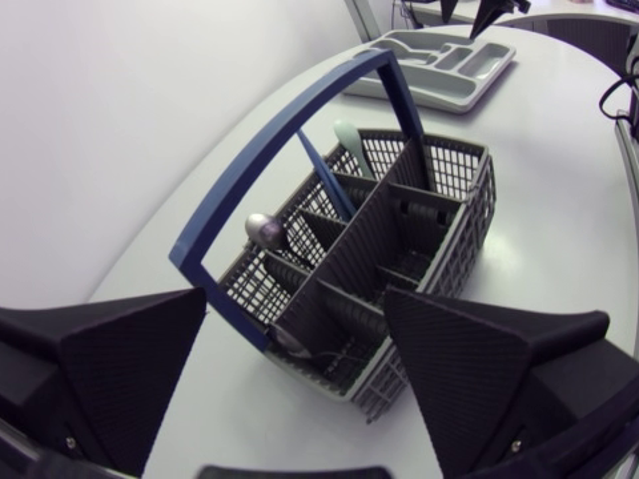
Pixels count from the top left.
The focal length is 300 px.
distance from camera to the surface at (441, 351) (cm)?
The surface at (441, 351) sits about 7 centimetres away.

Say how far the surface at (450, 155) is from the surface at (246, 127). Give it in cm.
roughly 62 centimetres

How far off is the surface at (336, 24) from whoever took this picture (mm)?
It's about 1015 millimetres away.

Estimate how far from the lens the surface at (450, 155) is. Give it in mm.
About 245 millimetres.

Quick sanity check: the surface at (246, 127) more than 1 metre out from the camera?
no

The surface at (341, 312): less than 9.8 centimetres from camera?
no

